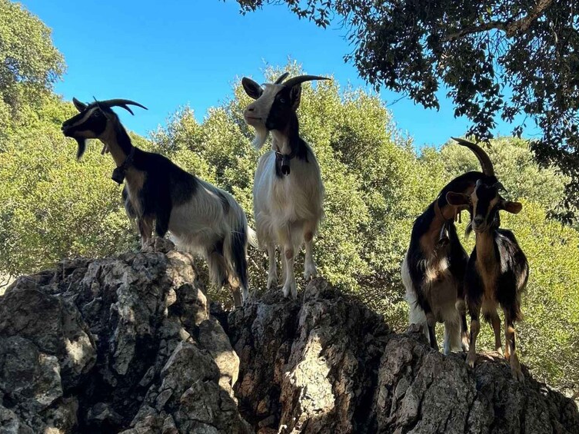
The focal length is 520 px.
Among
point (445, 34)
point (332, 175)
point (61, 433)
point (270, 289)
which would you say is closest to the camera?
point (61, 433)

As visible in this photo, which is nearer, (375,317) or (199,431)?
(199,431)

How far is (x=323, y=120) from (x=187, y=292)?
38.7 ft

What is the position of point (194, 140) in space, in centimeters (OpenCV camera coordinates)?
(-304, -244, 1688)

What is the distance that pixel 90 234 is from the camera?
15.4 m

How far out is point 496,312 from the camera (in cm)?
441

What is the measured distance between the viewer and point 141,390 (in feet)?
12.9

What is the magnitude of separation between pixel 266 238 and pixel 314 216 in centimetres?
74

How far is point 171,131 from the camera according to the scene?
58.5 feet

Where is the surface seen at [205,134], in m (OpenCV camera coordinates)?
(-2.63, -2.59, 16.56)

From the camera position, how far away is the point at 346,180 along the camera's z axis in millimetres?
14726

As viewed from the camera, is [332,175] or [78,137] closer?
[78,137]

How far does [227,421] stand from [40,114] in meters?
32.8

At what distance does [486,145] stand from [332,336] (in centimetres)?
420

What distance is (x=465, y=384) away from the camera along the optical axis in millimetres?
3812

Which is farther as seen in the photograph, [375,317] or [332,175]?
[332,175]

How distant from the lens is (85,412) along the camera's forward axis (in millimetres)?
3667

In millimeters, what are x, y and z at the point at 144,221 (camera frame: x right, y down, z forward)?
(-1630, 52, 5990)

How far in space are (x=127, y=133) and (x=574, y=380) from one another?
39.5 feet

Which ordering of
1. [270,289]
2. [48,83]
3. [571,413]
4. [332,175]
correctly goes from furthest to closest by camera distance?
[48,83] → [332,175] → [270,289] → [571,413]

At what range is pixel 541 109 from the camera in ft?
18.2

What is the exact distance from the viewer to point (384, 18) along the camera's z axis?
21.3ft

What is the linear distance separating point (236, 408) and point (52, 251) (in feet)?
43.4
